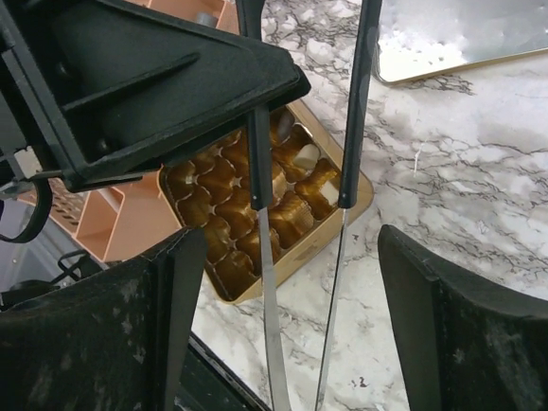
How much does the wrist need to advance for the fingertips to be even with the silver metal tray at 455,12?
Answer: 256 millimeters
The silver metal tray at 455,12: left or right of the hand?
Answer: Right
